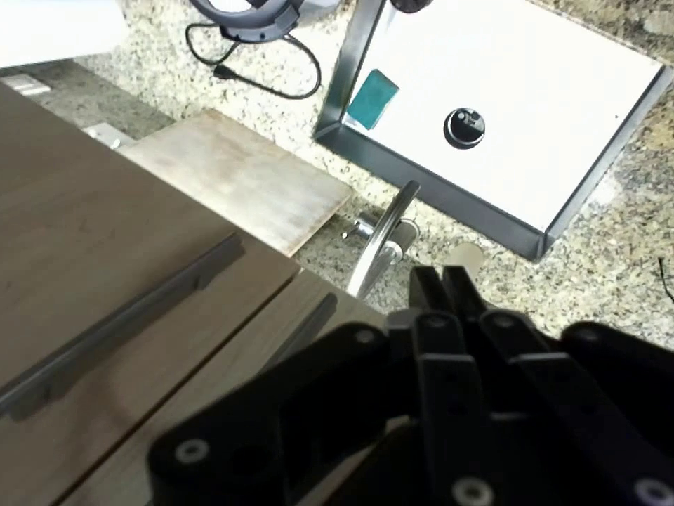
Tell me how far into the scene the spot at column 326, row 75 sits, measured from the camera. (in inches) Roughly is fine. 39 in
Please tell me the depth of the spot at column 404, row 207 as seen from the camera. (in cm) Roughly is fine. 76 cm
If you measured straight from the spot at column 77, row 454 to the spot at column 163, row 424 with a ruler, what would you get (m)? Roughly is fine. 0.05 m
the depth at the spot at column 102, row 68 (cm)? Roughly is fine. 122 cm
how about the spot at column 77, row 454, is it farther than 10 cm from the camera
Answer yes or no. yes
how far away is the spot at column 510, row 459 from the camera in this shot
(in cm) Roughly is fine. 8 cm
